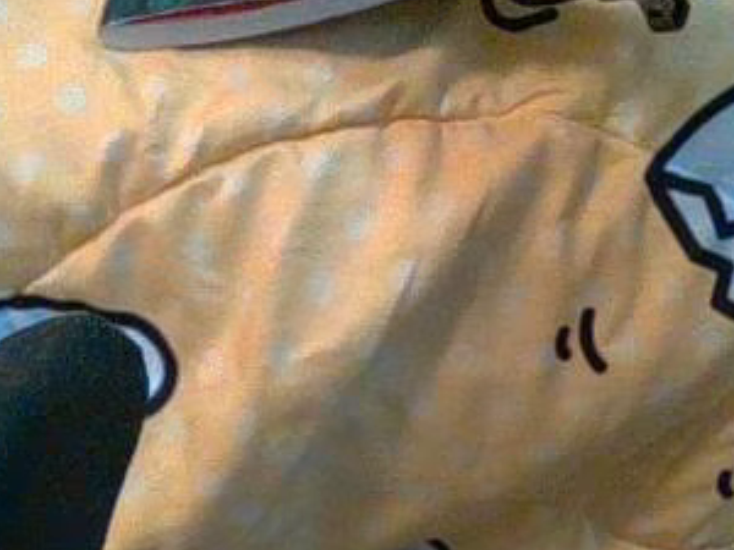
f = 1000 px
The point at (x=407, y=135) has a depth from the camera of 35 cm.
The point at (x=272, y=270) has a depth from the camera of 35 cm.
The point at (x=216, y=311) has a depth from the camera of 35 cm.
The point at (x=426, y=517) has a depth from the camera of 41 cm.
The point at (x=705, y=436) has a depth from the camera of 42 cm.
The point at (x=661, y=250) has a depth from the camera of 37 cm.
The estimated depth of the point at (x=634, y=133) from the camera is 36 cm.
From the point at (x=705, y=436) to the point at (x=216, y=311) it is 21 cm.
